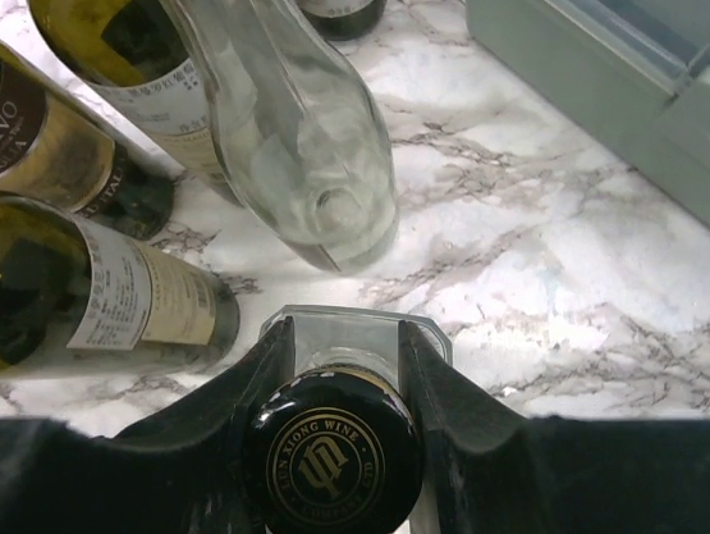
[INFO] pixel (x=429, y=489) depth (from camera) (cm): 8.3
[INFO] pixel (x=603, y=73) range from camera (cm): 28.9
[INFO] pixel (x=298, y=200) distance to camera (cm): 22.0
